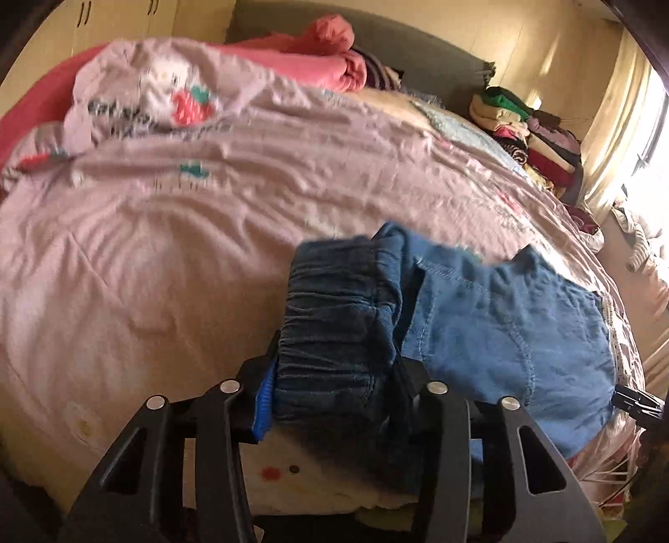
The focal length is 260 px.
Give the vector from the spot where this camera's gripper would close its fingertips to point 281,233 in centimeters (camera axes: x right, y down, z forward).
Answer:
(-3.3, -6.2, 3.7)

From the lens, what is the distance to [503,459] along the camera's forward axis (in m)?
0.044

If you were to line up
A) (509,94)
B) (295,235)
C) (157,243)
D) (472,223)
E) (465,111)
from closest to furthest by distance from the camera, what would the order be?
(157,243) → (295,235) → (472,223) → (509,94) → (465,111)

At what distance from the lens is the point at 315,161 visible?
267mm

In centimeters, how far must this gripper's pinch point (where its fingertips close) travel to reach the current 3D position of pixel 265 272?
5.8

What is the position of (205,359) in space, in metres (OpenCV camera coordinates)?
(-0.065, 0.044, 0.117)

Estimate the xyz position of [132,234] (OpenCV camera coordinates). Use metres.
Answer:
(-0.145, -0.029, 0.143)

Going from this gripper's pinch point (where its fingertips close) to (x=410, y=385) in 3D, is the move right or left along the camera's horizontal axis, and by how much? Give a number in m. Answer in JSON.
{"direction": "right", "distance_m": 0.027}

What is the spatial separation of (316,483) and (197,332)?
0.101 meters

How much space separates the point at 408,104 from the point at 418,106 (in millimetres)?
57

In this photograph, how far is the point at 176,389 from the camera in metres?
0.105

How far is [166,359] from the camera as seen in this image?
111mm

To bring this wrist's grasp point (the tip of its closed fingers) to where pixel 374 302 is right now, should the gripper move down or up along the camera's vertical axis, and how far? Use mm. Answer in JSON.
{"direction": "up", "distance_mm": 24}

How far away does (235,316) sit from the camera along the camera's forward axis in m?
0.132

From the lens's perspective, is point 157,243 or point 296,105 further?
point 296,105

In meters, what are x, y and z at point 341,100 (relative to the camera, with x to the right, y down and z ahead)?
(0.021, -0.381, 0.469)

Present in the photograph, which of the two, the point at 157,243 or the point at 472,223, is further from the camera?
the point at 472,223

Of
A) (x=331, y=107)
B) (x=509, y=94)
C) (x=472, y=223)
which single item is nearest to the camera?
(x=472, y=223)

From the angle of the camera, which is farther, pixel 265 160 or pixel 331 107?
pixel 331 107

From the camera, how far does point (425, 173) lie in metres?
0.330

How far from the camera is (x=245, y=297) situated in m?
0.139

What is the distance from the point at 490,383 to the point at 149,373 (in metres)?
0.194

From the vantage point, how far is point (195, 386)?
0.109m

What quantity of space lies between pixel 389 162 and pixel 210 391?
32.8cm

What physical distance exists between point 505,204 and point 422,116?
2.251 feet

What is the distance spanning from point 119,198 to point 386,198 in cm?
26.7

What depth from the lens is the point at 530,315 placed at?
0.574ft
